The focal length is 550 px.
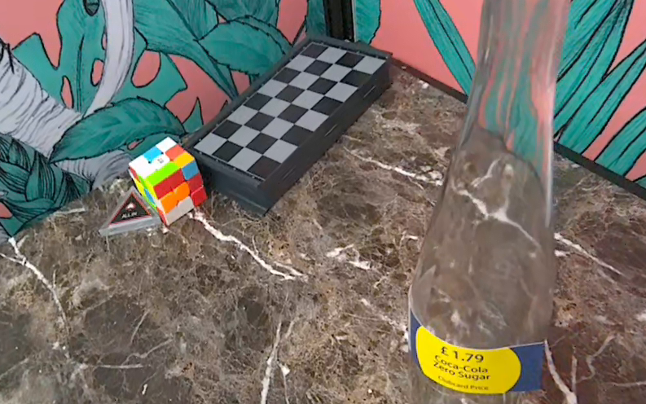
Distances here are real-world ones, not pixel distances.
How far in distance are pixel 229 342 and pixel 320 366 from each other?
0.281ft

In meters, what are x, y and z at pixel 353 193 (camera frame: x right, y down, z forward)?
(0.027, -0.006, 0.591)

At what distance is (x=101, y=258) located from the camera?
56.5cm

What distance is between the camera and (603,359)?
0.438 meters

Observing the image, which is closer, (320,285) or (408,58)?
(320,285)

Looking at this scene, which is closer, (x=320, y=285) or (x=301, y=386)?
(x=301, y=386)

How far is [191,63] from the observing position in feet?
2.356

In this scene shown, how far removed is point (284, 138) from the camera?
604 millimetres

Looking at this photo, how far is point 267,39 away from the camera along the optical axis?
2.570 feet

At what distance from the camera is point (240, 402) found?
1.424 ft

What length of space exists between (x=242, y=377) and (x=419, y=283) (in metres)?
0.204

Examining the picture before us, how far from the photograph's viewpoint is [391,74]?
726 millimetres

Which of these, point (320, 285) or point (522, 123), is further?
point (320, 285)

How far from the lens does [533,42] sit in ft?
0.701

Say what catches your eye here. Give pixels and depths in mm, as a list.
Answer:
- yellow-labelled bottle (488, 265): 276 mm

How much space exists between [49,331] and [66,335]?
2.2cm

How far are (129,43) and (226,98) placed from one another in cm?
16.7

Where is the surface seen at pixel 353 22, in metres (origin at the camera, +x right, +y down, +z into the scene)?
(0.036, -0.233, 0.823)
